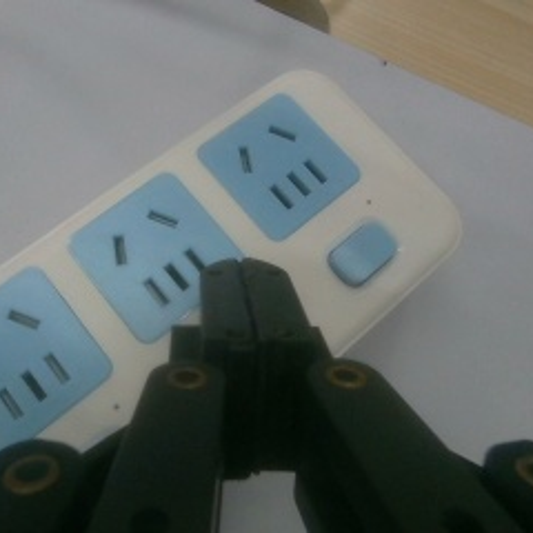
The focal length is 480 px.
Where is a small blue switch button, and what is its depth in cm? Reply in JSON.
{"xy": [365, 252], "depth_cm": 12.5}
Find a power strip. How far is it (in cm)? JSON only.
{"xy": [287, 187], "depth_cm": 13.0}
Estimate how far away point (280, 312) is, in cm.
8.4
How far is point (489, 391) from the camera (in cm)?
14.9
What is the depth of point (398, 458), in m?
0.055
